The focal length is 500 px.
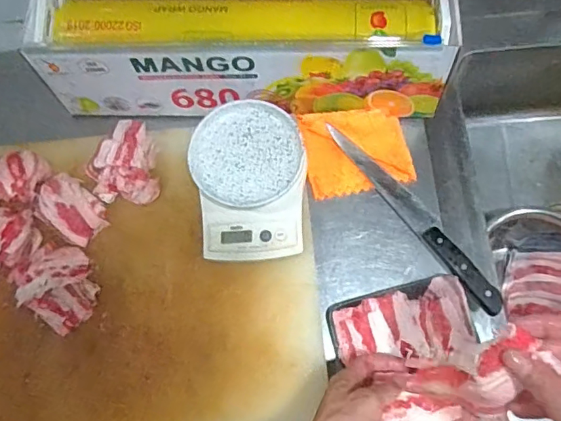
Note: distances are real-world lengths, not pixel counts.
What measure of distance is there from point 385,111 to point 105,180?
36.3 cm

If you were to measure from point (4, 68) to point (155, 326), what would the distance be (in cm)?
44.8

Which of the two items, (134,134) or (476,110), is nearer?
(134,134)

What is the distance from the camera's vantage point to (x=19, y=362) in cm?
58.1

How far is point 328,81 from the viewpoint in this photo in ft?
1.974

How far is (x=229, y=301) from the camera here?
592mm

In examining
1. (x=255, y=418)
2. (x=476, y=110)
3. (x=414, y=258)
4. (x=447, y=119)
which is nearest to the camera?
(x=255, y=418)

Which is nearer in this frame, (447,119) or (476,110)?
(447,119)

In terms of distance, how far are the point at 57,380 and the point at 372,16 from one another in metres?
0.559

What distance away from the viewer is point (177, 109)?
66.8 cm

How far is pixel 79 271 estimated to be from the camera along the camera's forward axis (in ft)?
1.963

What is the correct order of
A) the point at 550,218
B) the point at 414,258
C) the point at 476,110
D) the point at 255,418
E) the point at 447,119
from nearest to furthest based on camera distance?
1. the point at 255,418
2. the point at 414,258
3. the point at 447,119
4. the point at 550,218
5. the point at 476,110

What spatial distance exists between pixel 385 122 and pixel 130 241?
1.164 feet

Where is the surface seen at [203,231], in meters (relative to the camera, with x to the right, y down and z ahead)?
(-0.092, 0.025, 0.604)

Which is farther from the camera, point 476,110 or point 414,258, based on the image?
point 476,110

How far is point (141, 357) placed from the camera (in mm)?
580

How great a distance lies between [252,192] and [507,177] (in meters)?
0.609

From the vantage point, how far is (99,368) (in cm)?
57.9

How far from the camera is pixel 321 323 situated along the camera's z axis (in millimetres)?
592

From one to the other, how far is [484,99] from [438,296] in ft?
1.897

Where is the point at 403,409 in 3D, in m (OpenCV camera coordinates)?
(0.125, 0.202, 0.505)

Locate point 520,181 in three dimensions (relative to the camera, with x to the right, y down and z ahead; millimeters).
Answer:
(471, -57, 961)

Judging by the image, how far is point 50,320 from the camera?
58.4 centimetres
